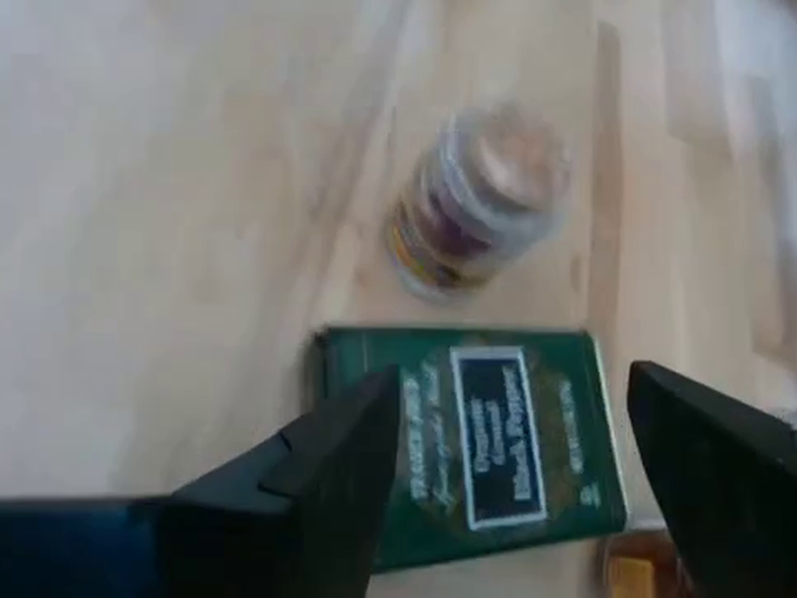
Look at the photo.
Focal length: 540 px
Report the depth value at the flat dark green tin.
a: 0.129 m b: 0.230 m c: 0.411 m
a: 0.129 m
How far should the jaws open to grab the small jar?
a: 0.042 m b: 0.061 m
a: 0.042 m
